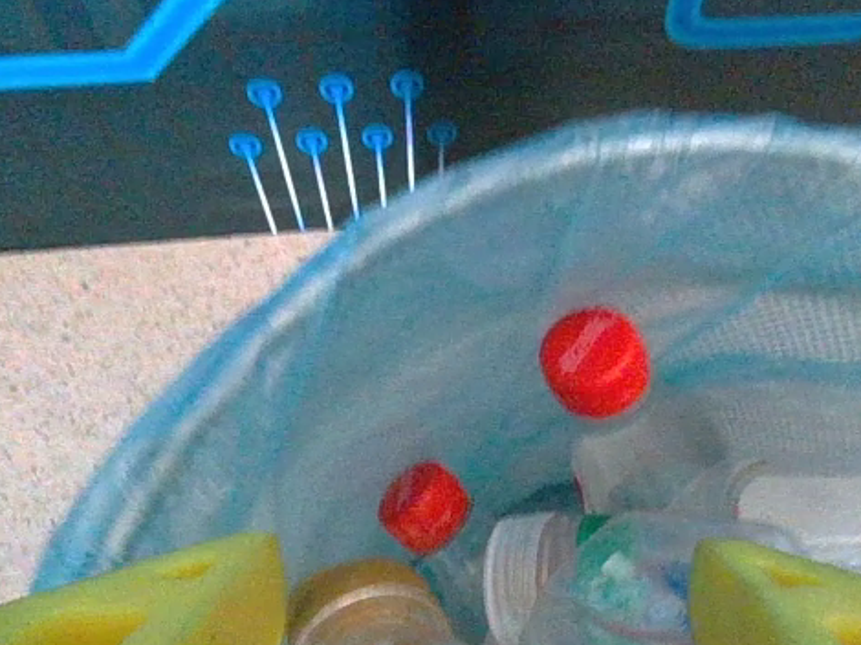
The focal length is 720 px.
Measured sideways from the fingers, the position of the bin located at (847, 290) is 92 mm right.
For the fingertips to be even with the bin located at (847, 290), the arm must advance 98 mm.
